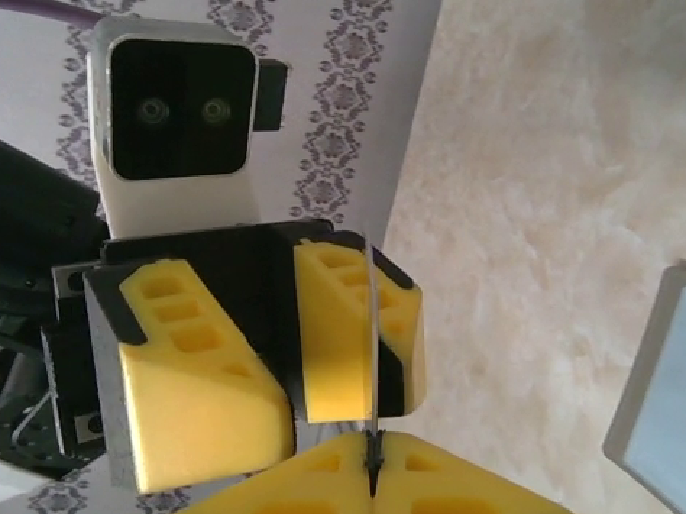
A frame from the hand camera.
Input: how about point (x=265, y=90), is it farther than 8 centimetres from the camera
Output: Yes.
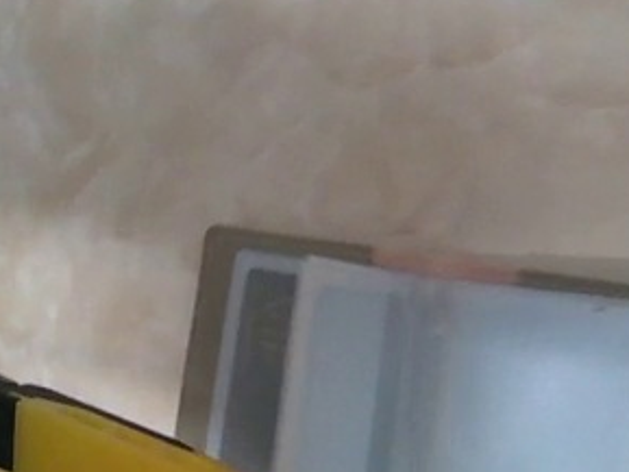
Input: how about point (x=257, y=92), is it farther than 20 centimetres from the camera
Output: Yes.
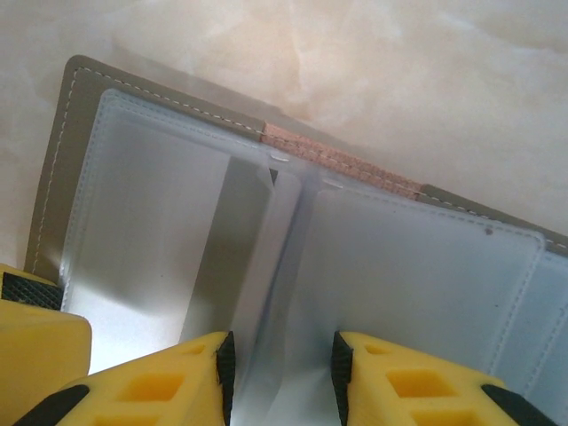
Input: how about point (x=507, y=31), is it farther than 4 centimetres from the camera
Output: Yes.
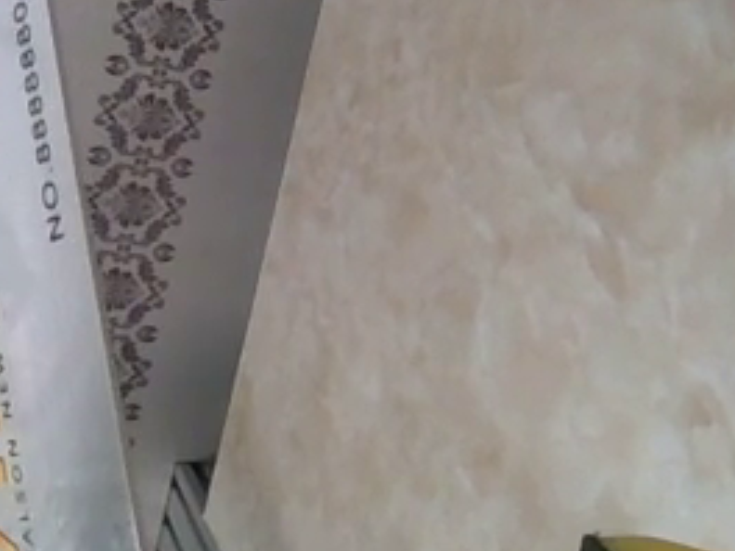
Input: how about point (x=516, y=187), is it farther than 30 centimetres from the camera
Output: Yes.
